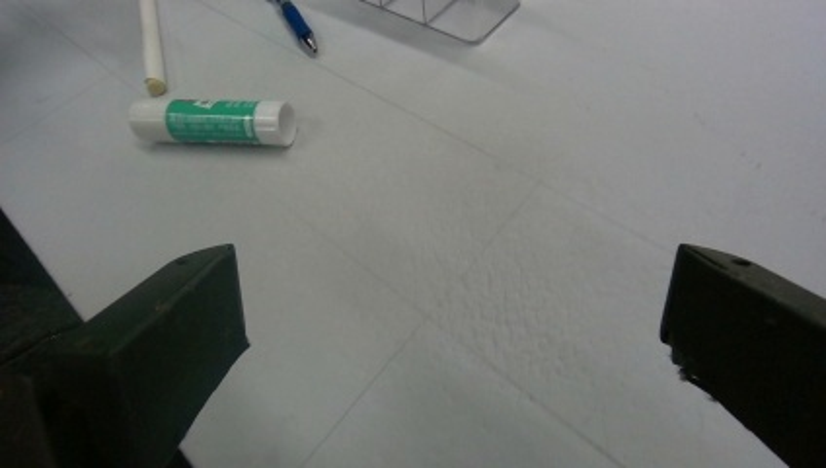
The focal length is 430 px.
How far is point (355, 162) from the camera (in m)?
0.242
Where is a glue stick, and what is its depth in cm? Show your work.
Position in the image: (184, 121)
Edge pixels: (129, 119), (294, 124)
Apparent size = √((294 − 129)² + (124 − 119)²) = 165 px
Actual size ≈ 9.9 cm
Distance from the camera = focal length × actual size ÷ apparent size = 430 × 9.9 ÷ 165 = 25.8 cm
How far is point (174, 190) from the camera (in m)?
0.247
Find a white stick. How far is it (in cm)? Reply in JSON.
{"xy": [152, 53], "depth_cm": 30.3}
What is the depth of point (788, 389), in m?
0.065
